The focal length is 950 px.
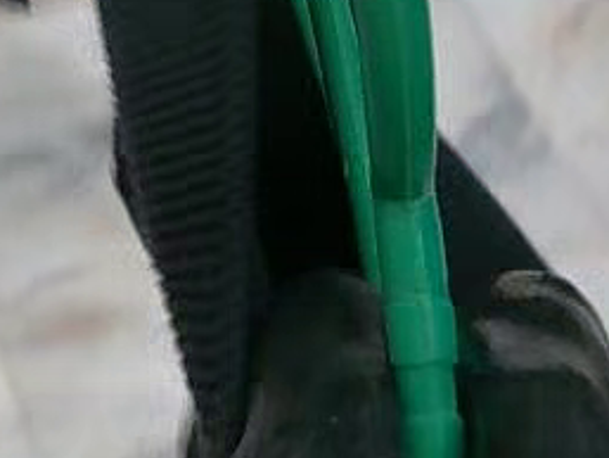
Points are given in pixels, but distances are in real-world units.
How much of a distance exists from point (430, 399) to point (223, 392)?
0.063 ft

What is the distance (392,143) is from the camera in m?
0.077

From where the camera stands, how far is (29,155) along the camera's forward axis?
996 mm

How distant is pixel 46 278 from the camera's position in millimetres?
938

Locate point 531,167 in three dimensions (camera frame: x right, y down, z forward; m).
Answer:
(0.233, -0.062, 0.977)

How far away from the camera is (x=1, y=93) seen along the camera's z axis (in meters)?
1.030

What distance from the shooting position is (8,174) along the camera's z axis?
38.91 inches

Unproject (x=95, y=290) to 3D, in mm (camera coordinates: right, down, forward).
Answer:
(-202, 61, 930)

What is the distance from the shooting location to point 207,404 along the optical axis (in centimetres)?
8.2

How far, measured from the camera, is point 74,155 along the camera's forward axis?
99.3 centimetres

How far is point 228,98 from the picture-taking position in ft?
0.273

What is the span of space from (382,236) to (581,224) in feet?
2.993

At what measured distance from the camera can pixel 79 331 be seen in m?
0.914

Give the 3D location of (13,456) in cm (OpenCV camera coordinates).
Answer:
(-26.6, 20.8, 86.9)
